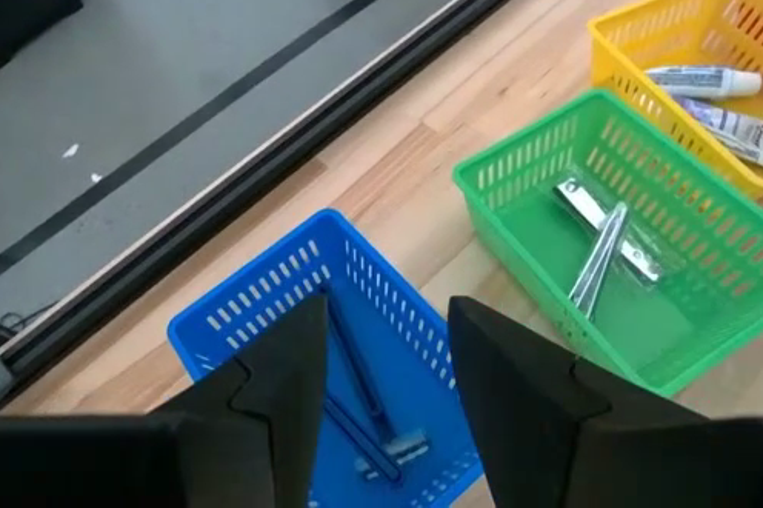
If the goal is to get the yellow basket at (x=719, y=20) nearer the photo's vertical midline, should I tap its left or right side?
Right.
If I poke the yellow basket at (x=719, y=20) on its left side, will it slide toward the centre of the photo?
No.
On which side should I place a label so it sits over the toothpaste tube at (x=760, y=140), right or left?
Right.
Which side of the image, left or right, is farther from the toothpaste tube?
Left.
